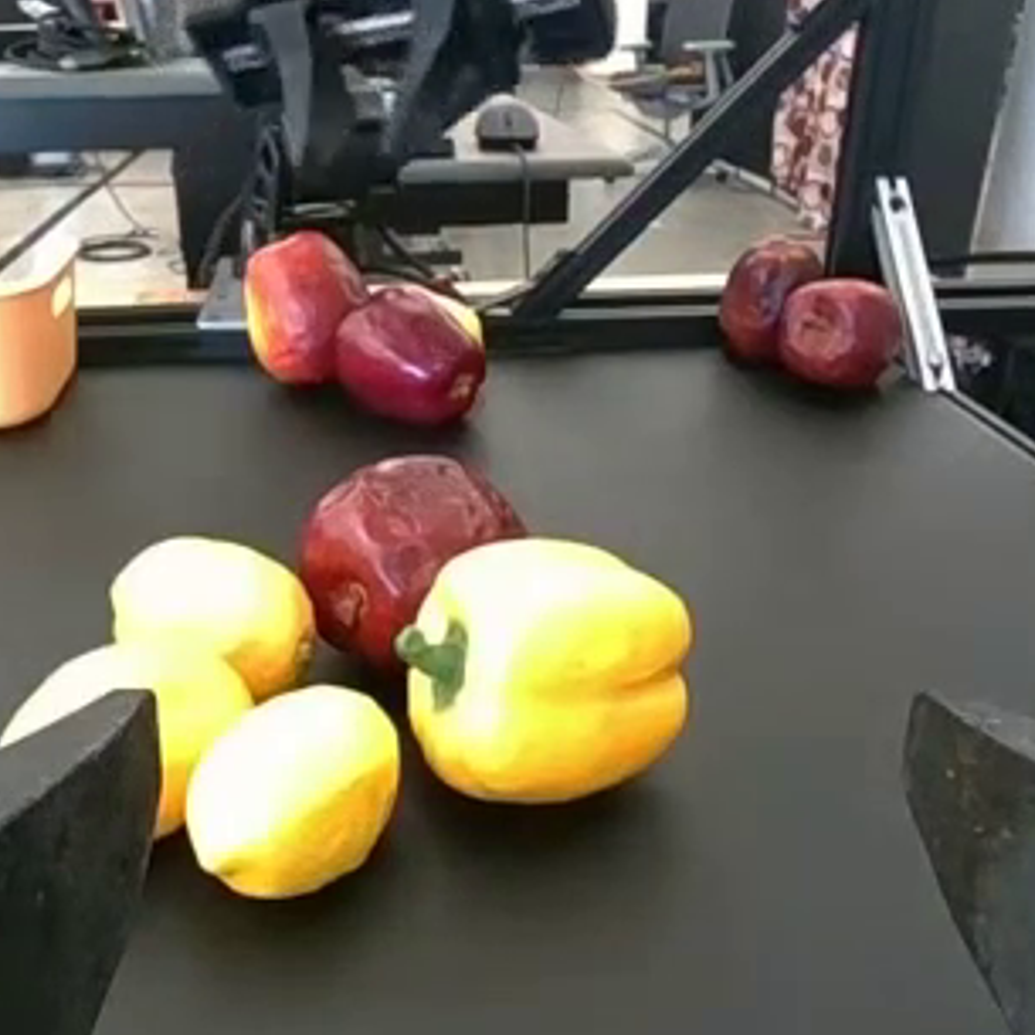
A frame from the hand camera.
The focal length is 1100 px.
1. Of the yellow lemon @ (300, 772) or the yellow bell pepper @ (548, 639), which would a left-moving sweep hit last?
the yellow lemon
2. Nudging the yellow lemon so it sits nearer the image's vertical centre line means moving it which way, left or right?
right
